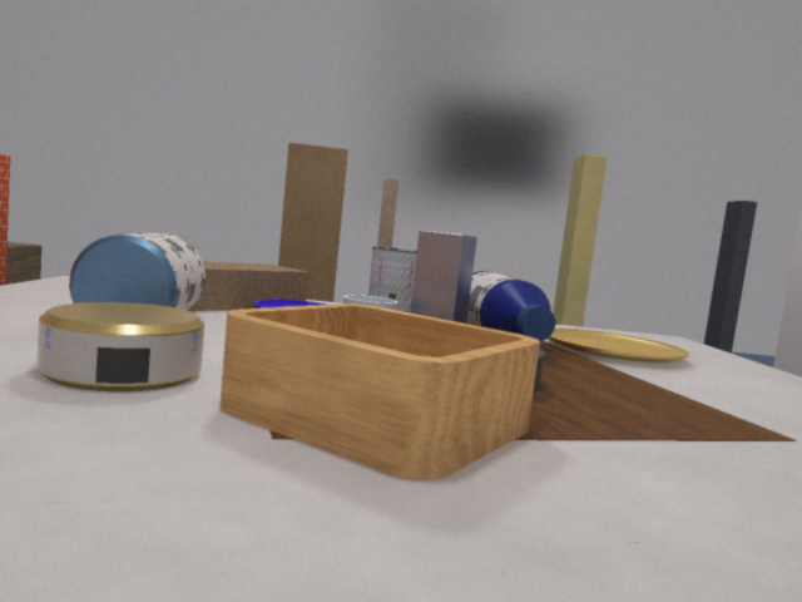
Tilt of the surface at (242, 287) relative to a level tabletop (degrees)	90°
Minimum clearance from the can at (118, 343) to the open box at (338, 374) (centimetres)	3.5 cm
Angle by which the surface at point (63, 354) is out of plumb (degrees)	0°
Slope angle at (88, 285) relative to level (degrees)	90°
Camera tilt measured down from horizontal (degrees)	6°
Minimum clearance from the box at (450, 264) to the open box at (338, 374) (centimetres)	14.6 cm
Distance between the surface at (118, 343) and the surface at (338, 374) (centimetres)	12.7 cm
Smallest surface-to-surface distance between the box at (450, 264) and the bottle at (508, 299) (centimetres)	1.6 cm
